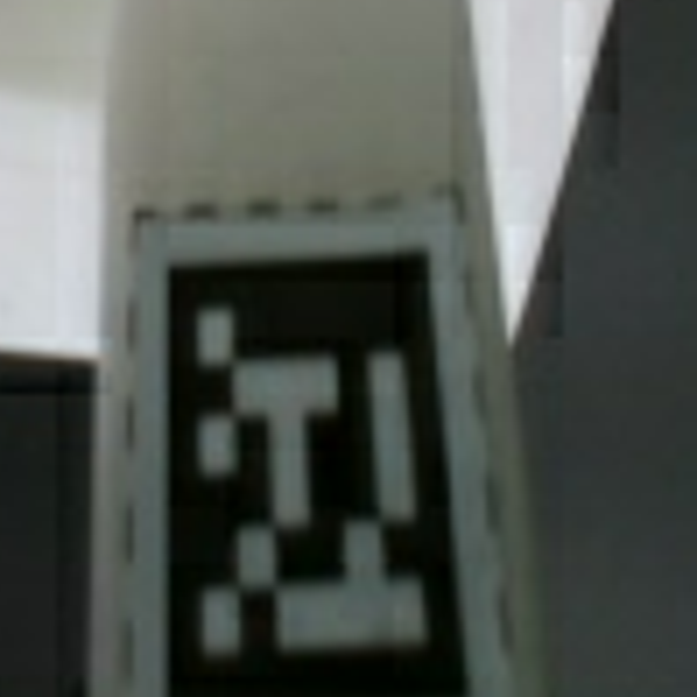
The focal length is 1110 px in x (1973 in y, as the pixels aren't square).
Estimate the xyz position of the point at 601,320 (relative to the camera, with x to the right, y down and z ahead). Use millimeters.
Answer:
(47, -3, 214)

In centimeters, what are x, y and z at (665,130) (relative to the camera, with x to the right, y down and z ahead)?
(5.4, -2.1, 19.6)

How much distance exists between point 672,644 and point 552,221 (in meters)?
0.086

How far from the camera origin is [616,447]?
9.06 inches

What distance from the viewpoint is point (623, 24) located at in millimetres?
185

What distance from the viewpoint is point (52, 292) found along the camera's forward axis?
0.496 feet

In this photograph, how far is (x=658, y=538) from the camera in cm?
24.5

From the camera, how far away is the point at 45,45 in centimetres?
14.4

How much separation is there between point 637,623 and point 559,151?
11.6 cm

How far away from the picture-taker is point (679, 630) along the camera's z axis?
10.23 inches

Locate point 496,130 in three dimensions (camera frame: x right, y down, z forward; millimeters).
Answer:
(20, -17, 154)

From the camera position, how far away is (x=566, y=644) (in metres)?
0.256

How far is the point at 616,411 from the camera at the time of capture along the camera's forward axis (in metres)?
0.226

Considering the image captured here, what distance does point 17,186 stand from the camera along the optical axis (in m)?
0.143
